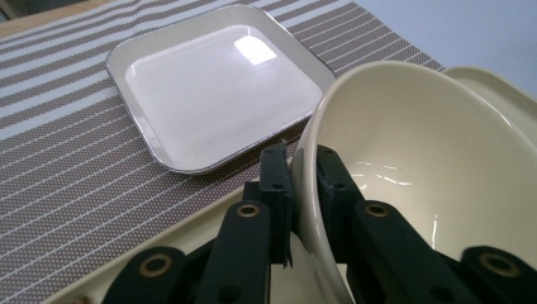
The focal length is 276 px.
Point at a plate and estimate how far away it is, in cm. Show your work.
Location: (218, 89)
Opposite edges: (136, 123), (295, 38)
Span in the image = √((295 − 136)² + (123 − 38)²) = 180 px
True span ≈ 15.3 cm
Depth = focal length × true span / span in the image = 276 × 15.3 / 180 = 23.5 cm
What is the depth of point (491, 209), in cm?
11.0
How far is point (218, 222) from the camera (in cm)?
16.7
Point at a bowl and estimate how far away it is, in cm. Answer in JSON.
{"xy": [418, 190], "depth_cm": 14.4}
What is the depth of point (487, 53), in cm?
27.4
